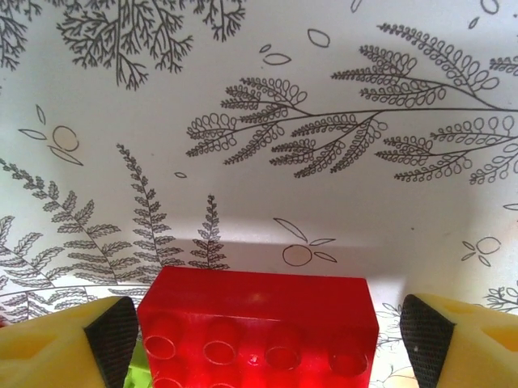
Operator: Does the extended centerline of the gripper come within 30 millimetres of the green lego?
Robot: No.
